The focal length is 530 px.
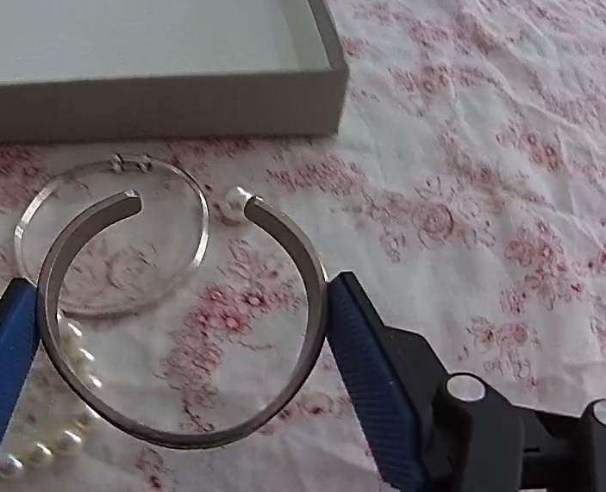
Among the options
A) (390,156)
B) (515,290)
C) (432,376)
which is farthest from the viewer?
(390,156)

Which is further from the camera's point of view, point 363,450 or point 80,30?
point 80,30

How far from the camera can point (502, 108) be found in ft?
0.815

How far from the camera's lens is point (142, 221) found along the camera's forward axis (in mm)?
184

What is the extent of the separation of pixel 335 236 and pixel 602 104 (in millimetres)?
193

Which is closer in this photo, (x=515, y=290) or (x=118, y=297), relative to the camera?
(x=118, y=297)

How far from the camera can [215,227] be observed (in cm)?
18.8

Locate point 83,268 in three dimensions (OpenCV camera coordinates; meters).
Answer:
(-0.073, 0.009, 0.169)

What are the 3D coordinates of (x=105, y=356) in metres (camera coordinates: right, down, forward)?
(-0.059, 0.035, 0.153)

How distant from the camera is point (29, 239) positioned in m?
0.172

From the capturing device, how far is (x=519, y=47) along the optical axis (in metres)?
0.287

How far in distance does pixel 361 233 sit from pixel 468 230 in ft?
0.142

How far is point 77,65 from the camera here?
0.232m

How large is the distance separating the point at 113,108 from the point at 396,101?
13.0cm

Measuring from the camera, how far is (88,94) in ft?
0.591

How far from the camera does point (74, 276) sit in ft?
0.550

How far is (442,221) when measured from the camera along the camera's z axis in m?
0.202

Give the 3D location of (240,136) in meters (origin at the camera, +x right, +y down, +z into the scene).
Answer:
(-0.025, -0.045, 0.215)

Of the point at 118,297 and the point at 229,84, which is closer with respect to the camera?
the point at 118,297

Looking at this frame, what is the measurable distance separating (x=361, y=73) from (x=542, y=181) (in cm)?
10.3

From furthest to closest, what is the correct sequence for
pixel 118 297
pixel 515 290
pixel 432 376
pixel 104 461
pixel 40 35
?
pixel 40 35, pixel 515 290, pixel 118 297, pixel 104 461, pixel 432 376

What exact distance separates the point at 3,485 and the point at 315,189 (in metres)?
0.150

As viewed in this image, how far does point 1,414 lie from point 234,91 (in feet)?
0.476
